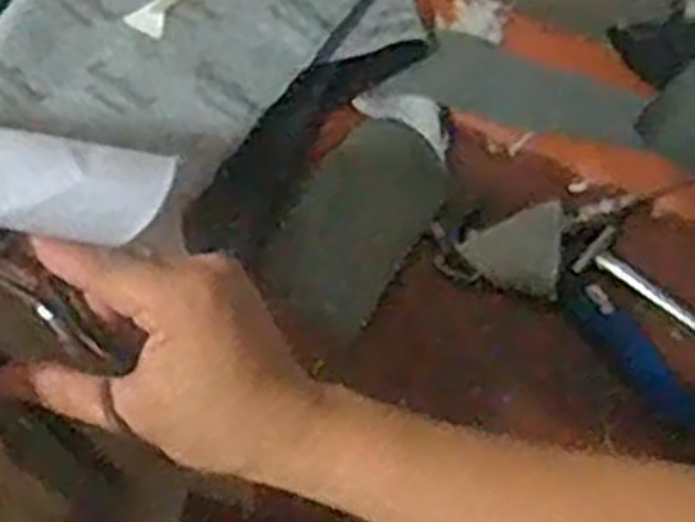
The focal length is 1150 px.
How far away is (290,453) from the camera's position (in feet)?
1.63

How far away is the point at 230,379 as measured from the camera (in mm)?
489

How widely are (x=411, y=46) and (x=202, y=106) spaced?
184 millimetres

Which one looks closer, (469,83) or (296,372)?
(296,372)

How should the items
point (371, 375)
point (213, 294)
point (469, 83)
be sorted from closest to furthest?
point (213, 294)
point (371, 375)
point (469, 83)

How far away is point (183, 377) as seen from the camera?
486 mm

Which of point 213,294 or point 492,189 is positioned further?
point 492,189

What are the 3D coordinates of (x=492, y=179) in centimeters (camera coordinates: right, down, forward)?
(12.0, -6.7, 95.2)

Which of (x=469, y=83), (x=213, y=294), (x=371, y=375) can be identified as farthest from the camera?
(x=469, y=83)

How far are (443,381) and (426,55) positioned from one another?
0.28m

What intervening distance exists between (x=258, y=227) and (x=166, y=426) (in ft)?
1.43

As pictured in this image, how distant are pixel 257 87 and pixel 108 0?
16.4cm

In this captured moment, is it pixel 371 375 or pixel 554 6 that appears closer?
pixel 371 375

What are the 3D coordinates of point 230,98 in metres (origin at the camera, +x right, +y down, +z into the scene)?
(-0.095, -0.132, 0.936)

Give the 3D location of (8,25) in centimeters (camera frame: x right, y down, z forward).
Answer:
(-29.4, -20.4, 100.0)

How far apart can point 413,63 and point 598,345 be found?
11.11 inches

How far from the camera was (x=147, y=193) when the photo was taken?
1.567 feet

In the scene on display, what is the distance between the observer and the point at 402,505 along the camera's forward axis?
49.7 cm

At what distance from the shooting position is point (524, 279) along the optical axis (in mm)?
909

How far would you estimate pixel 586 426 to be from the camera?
34.64 inches

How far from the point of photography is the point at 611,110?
96.7cm

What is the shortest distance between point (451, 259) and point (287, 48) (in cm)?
22.1

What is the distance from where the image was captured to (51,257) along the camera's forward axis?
1.562ft
